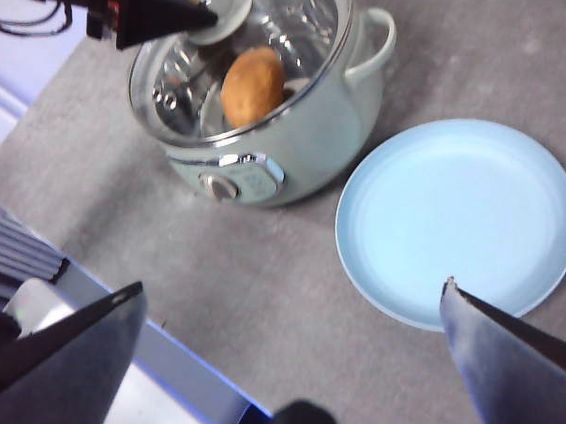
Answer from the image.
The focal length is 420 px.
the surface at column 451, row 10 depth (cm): 49.6
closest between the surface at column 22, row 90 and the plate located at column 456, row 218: plate located at column 456, row 218
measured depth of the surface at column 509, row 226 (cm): 36.3
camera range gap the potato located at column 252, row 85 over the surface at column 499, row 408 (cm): 32.5
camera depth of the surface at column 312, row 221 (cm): 44.9
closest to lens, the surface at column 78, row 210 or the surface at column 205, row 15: surface at column 205, row 15
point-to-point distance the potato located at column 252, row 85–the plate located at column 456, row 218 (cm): 23.6
